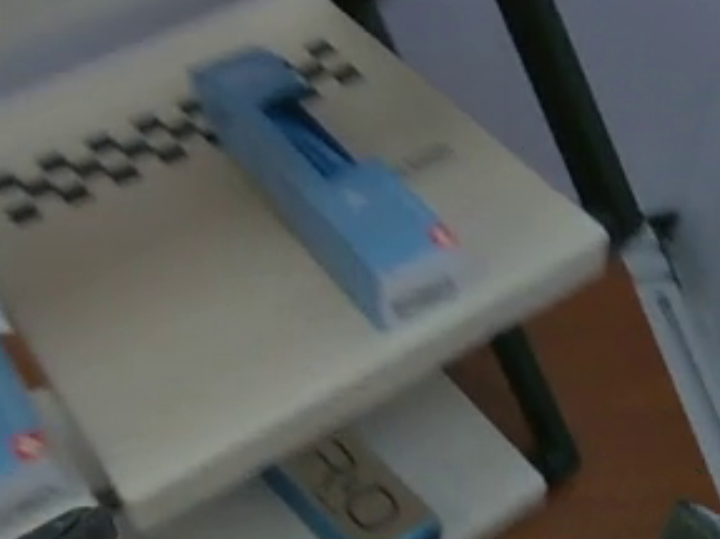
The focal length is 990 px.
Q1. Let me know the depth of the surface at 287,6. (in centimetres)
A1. 55.0 cm, roughly.

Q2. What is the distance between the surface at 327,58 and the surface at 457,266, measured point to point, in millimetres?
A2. Close to 175 mm.

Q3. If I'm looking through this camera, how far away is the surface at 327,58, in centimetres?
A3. Maybe 51.8 cm.

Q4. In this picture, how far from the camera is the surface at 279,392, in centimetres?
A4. That's 37.5 cm.

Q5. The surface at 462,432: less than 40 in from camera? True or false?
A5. True

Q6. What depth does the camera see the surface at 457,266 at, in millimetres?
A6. Depth: 388 mm.

